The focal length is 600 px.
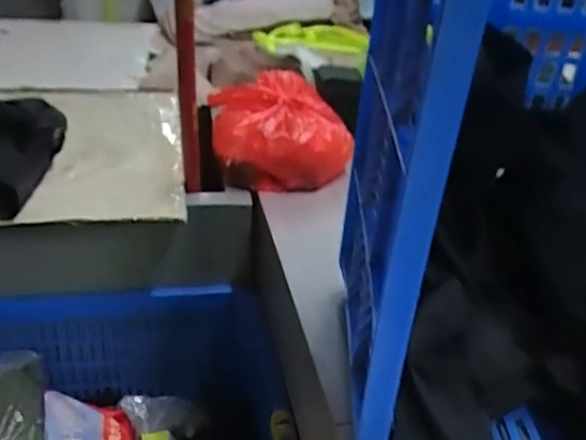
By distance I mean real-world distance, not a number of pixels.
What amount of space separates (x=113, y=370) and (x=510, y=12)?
703mm

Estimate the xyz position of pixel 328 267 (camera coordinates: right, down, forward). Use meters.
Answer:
(0.038, 0.051, 0.652)

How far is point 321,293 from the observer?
63.8 centimetres

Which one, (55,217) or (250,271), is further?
(250,271)

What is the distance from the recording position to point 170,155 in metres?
0.87

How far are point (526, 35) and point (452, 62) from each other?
34.4 cm

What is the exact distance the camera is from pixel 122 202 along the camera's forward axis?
0.74 m

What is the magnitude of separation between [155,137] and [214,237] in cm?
19.5

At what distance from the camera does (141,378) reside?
0.90 meters

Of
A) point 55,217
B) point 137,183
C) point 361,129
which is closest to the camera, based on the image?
point 361,129

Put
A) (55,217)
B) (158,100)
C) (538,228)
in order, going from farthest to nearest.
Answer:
(158,100) > (55,217) > (538,228)

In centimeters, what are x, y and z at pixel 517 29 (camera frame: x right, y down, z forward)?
(19.6, -16.6, 53.1)

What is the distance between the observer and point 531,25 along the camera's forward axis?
536mm

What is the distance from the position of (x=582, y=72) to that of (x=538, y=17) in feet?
0.23

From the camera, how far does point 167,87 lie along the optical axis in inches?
44.07

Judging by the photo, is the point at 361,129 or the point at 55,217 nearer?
the point at 361,129

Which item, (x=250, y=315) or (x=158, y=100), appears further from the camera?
(x=158, y=100)

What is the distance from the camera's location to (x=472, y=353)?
43.9 centimetres

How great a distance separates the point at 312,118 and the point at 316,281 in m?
0.30

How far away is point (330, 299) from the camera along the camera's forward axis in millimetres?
631

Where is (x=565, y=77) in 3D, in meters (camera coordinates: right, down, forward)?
(0.248, -0.130, 0.555)

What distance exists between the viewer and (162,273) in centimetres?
83.2

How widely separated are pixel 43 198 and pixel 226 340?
0.34m
